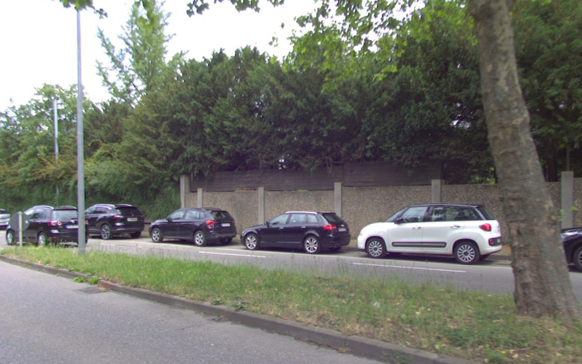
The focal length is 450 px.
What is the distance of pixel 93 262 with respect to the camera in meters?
9.95

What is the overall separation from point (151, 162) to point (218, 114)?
16.9 feet

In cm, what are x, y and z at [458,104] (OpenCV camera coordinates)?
(576, -257, 1557)

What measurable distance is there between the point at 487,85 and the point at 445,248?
8324mm

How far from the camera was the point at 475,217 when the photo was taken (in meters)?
13.3

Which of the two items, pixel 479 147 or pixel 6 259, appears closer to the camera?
pixel 6 259

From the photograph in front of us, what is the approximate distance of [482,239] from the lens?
38.8 ft

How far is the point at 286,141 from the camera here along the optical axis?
18810 millimetres

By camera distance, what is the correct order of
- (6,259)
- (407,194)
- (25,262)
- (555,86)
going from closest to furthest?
1. (25,262)
2. (6,259)
3. (555,86)
4. (407,194)

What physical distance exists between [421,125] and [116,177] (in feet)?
57.9

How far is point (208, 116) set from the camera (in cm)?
2153

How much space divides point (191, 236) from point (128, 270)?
908 cm

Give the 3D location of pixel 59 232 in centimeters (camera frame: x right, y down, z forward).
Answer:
(-831, 174, 1576)

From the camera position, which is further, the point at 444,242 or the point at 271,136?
the point at 271,136

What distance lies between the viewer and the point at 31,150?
2974cm

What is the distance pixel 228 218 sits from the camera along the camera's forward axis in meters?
18.2

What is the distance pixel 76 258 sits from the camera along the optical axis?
10665mm

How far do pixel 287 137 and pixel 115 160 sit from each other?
10.4 metres

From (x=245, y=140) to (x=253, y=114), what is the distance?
1.54 metres

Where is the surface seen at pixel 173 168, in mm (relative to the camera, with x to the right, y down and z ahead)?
(-6204, -712, 23536)

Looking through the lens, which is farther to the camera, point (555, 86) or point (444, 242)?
point (555, 86)

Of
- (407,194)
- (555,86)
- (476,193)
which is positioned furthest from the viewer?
(407,194)

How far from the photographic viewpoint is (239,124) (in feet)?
67.3
